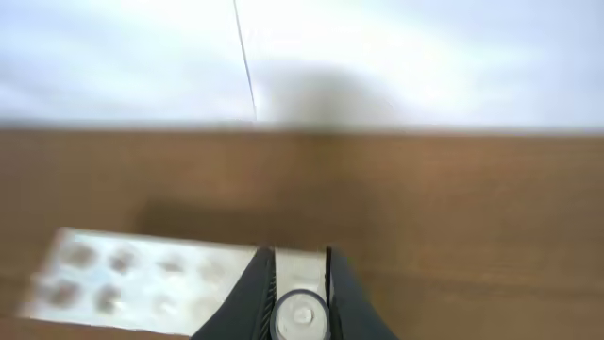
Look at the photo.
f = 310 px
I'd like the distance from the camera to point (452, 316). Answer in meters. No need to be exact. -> Approx. 0.26 m.
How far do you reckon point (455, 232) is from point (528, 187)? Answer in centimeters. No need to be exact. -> Approx. 10 cm.
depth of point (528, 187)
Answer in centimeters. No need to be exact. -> Approx. 31 cm.
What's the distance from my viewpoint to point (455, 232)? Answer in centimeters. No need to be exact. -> Approx. 29 cm.
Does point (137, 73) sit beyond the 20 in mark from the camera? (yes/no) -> No.
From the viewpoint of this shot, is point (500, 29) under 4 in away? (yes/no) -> No.
